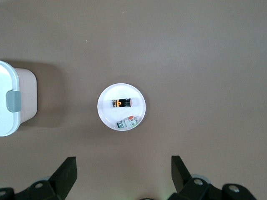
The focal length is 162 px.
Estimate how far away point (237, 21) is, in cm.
57.0
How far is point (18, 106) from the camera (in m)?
0.491
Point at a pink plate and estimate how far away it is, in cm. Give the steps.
Position in the image: (106, 110)
Edges: (97, 107), (145, 107)
Apparent size = 145 - 97 = 48 px
True size ~ 18.6 cm
Distance from the camera = focal length * true size / apparent size = 162 * 18.6 / 48 = 62.8 cm
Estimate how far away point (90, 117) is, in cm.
64.4
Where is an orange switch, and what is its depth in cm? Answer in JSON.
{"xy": [122, 102], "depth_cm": 59.9}
